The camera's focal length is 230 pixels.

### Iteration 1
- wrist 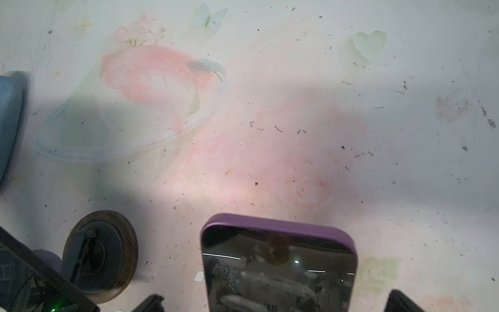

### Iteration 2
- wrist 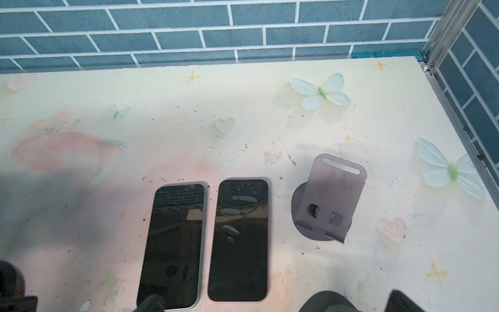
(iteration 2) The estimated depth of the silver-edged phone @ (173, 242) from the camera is twenty-nine centimetres.

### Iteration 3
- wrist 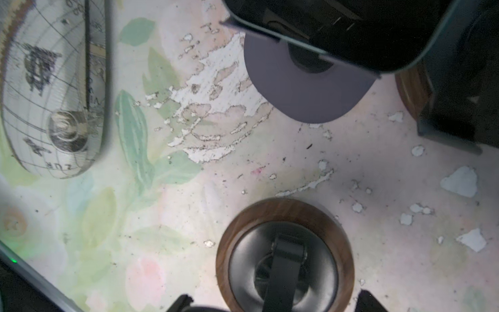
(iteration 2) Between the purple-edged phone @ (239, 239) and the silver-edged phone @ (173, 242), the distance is nine centimetres.
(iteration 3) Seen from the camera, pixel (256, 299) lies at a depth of thirteen centimetres.
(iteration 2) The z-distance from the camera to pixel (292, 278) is twenty-six centimetres.
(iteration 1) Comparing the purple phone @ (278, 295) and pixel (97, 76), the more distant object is pixel (97, 76).
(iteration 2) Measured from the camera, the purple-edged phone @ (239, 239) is twenty-nine centimetres away.
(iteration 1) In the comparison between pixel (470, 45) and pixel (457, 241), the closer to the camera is pixel (457, 241).
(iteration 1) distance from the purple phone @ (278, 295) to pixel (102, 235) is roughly twenty-four centimetres
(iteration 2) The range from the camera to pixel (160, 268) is twenty-eight centimetres.
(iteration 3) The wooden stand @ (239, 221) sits fourteen centimetres from the camera.
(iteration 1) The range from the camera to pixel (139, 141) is twenty-nine centimetres.
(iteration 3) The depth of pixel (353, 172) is fourteen centimetres.
